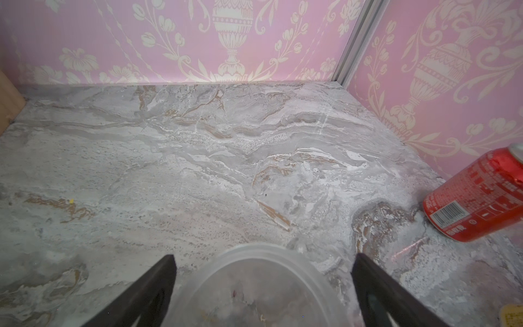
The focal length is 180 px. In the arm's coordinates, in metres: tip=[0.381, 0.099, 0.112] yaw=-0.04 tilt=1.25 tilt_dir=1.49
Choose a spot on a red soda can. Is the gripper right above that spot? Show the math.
Red soda can: pixel (478, 198)
Spot straight below the gripper: (247, 303)
Offset right in the picture: about 0.247 m
Offset up in the picture: about 0.086 m
Picture right, in the arm's axes = (cos(yaw), sin(yaw)) = (cos(-0.04), sin(-0.04)) = (0.999, -0.040)
Picture up, in the arm's axes = (-sin(yaw), cos(yaw)) = (0.040, 0.999)
Move = offset right * picture right + offset up * picture up = 0.247 * (0.999, -0.040) + 0.086 * (0.040, 0.999) = (0.250, 0.076) m
New position = tip + move = (0.381, 0.099) + (0.250, 0.076) = (0.631, 0.175) m
Length of the move = sqrt(0.250^2 + 0.076^2) = 0.261 m
Lined up (within 0.02 m)? 0.261 >= 0.02, so no
